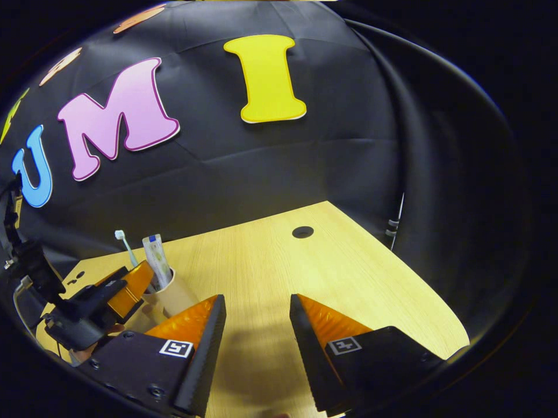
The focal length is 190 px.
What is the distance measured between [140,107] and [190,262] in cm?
47.5

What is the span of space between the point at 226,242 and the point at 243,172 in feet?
0.743

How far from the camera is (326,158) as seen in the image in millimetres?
507

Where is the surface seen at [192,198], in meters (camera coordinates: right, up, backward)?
(-0.239, 0.034, -0.482)

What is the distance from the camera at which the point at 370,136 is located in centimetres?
46.6

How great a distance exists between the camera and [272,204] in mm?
567

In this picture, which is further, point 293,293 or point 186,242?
point 186,242

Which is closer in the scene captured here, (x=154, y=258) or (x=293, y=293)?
(x=154, y=258)

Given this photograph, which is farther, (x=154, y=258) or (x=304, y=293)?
(x=304, y=293)

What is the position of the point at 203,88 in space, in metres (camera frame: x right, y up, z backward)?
(-0.165, 0.327, -0.329)

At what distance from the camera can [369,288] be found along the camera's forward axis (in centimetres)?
26.1

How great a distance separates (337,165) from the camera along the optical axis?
1.702ft

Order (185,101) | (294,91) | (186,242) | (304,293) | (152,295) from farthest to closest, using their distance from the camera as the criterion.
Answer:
1. (186,242)
2. (294,91)
3. (185,101)
4. (304,293)
5. (152,295)

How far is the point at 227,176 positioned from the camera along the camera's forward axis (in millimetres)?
475

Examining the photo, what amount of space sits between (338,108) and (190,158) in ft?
1.364

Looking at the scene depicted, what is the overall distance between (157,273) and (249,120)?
1.362 feet

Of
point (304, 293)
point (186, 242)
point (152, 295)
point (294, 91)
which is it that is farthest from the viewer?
point (186, 242)

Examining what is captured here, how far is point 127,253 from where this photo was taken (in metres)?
0.512

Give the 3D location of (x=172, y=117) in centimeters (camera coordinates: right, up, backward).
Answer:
(-24.4, 25.3, -34.4)

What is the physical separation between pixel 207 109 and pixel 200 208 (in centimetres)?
31.1

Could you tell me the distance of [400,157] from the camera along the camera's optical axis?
0.480 m

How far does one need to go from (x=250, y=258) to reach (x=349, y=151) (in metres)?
0.423

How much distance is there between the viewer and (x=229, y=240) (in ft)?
1.675
